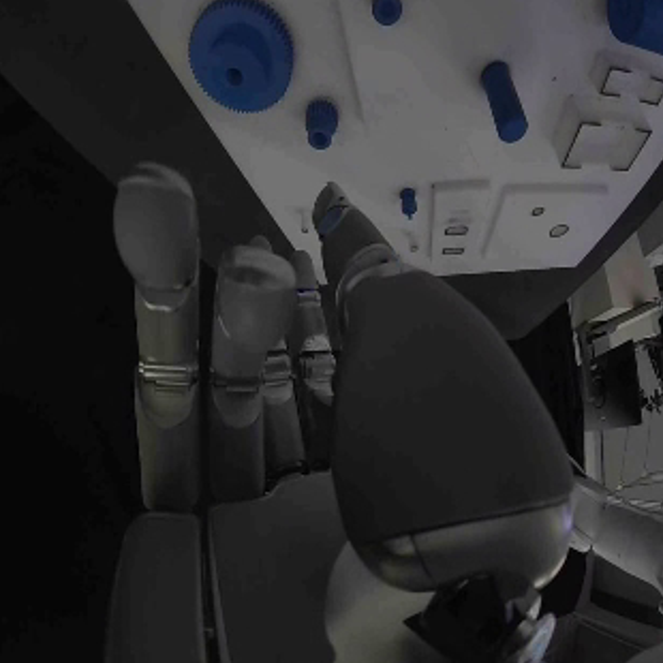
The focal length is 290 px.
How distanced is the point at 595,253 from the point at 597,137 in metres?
0.236

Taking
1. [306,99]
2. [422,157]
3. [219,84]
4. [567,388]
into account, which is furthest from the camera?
[567,388]

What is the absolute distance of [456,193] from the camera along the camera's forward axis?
0.217 m

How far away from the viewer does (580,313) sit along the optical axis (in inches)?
45.67

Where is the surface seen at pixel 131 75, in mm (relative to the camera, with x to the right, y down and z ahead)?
(-143, -137, 139)

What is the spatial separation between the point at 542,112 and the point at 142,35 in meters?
0.270

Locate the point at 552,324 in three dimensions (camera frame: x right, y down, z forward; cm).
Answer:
(123.9, -1.0, 131.1)

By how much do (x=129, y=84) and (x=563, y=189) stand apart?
363mm

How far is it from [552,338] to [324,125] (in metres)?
1.671

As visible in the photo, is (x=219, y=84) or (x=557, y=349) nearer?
(x=219, y=84)

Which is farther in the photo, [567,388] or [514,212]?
[567,388]

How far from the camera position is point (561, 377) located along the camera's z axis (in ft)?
3.930

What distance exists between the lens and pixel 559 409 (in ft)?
3.731

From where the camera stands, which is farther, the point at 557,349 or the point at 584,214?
the point at 557,349

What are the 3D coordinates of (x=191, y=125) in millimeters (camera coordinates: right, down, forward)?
(-110, -123, 181)

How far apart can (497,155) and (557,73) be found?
0.073m

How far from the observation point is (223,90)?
0.137m

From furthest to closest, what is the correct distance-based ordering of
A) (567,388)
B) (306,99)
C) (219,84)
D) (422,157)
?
(567,388), (422,157), (306,99), (219,84)

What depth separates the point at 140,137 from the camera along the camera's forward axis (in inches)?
7.35

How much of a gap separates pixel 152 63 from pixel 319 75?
0.373 ft

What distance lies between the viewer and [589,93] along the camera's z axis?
11.4cm

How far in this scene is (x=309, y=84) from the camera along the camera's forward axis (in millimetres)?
153

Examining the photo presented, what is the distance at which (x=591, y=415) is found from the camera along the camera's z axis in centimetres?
110.0
